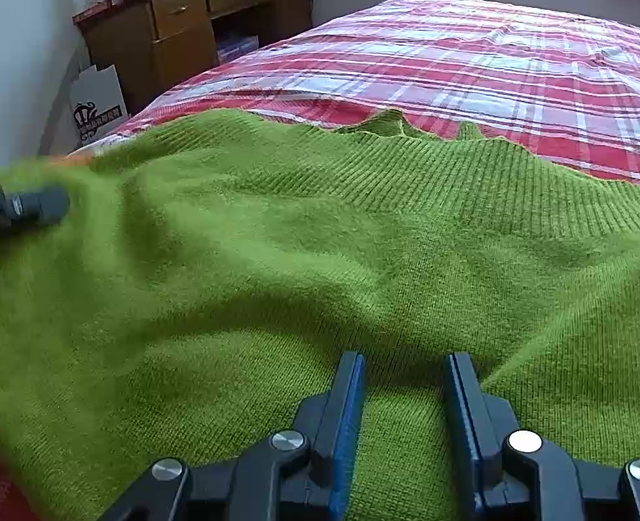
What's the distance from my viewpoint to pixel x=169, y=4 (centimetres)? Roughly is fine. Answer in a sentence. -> The z-distance from the camera to pixel x=169, y=4 is 126 cm.
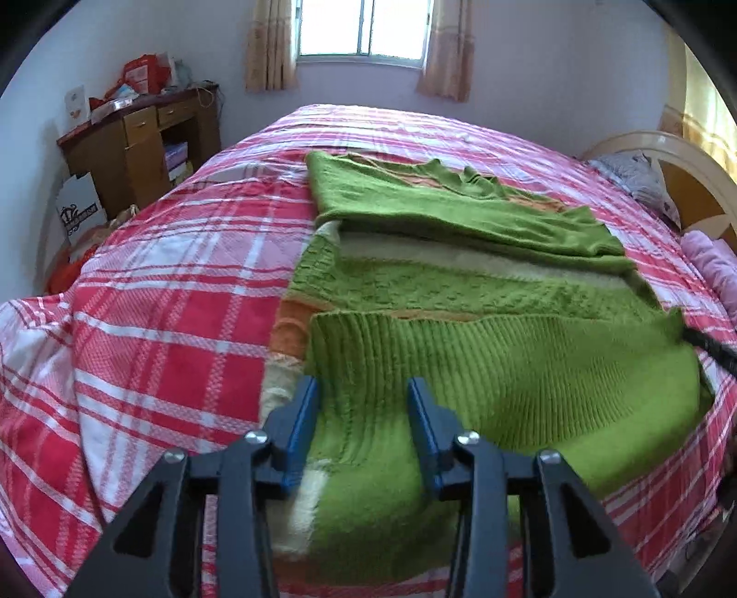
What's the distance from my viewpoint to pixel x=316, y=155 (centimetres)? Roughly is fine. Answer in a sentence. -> The z-distance from the camera to pixel x=316, y=155 is 28 cm.
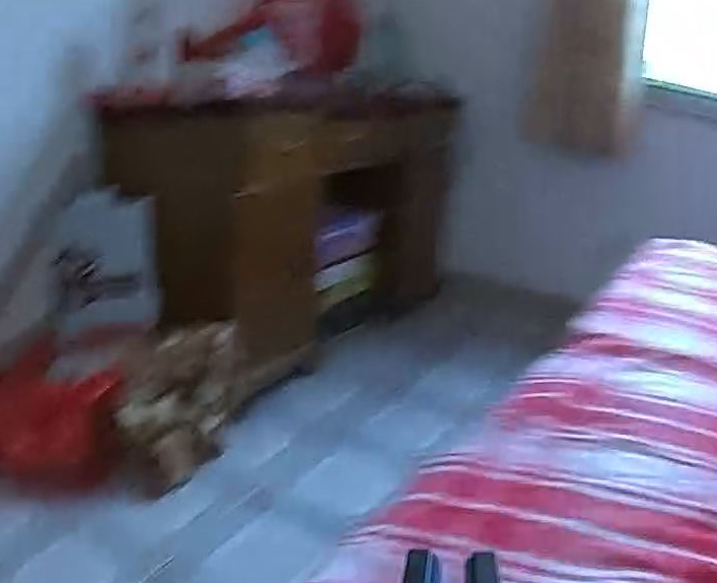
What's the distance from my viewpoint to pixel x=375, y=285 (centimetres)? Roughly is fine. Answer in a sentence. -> The z-distance from the camera to pixel x=375, y=285 is 216 cm.
